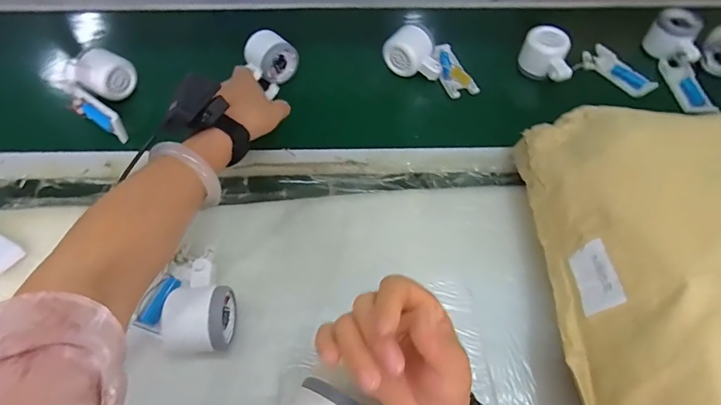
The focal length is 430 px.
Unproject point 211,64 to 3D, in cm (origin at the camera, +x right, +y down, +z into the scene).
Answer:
(-24.6, -22.8, 71.3)

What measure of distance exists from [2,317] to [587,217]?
16.78 inches

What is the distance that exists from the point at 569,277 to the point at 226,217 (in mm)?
358

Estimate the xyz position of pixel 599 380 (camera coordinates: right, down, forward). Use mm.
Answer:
(188, 140, 339)

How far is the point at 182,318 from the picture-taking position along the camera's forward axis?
39.7cm

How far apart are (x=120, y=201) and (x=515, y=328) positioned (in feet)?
1.194

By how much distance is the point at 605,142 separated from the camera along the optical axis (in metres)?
0.419

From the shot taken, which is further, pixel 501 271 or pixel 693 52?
pixel 693 52

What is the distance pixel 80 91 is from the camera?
54.3 cm

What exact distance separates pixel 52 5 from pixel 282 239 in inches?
25.12

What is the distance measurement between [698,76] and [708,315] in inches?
19.19

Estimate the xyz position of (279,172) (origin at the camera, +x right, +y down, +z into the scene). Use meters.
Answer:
(-0.099, -0.037, 0.530)

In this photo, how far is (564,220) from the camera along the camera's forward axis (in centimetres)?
41.5

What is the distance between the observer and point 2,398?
0.638 ft

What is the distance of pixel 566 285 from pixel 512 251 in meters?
0.069

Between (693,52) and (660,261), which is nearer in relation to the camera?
(660,261)

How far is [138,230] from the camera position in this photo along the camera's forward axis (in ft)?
1.053

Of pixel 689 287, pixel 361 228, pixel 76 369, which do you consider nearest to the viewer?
pixel 76 369

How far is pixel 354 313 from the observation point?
0.913 ft

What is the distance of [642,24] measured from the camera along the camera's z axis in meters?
0.647

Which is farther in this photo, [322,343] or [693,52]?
[693,52]

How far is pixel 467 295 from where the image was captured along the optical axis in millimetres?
445

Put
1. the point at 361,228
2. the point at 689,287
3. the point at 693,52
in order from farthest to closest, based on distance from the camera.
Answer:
the point at 693,52
the point at 361,228
the point at 689,287
